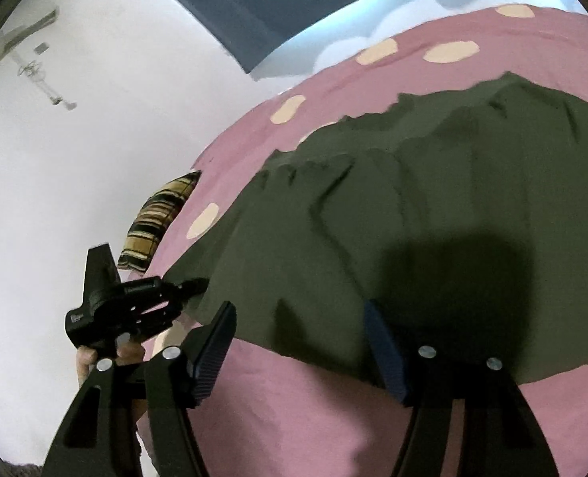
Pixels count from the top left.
**Question:** Report the depth difference of pixel (266, 56) with respect to pixel (406, 58).
**Answer:** 34.3 cm

**Question:** What is the distance between the camera and pixel (293, 79)?
**Answer:** 78.2 cm

**Question:** Work out how far pixel (392, 133) is from the camera's viewpoint.
**Answer:** 21.5 cm

**Question:** So how far away from us is pixel (423, 352) in this picture?
**Answer:** 6.8 cm

**Question:** What's the distance to pixel (502, 241) from the camera position?
**Answer:** 10.1 cm

**Question:** Would you say pixel (436, 128) sits under 10 cm away from the camera? True or false?
**Answer:** false

**Question:** Distance of pixel (423, 352) relative to pixel (266, 56)?
**Answer:** 88.9 cm

